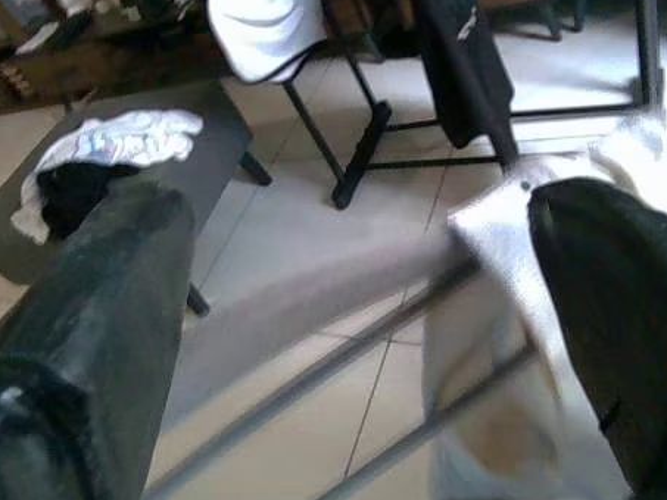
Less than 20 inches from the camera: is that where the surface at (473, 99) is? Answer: No
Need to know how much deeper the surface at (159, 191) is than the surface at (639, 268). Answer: About 0.8 inches
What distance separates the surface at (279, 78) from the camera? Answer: About 43.6 inches
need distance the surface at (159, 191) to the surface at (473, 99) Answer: About 36.6 inches
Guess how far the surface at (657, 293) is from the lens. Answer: About 2.6 inches
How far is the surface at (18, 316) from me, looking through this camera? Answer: About 2.5 inches
